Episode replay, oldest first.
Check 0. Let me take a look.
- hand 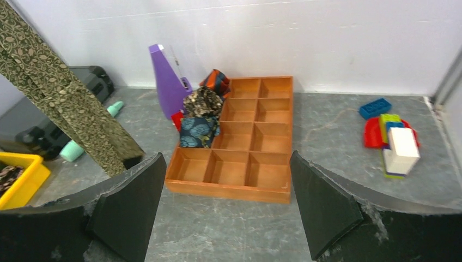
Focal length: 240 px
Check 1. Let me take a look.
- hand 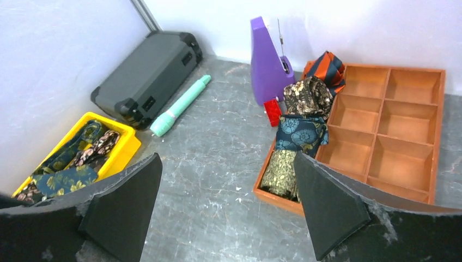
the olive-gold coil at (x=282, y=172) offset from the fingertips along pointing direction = 11 cm
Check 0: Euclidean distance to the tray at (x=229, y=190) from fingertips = 32 cm
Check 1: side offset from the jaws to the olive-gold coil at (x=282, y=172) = right 9 cm
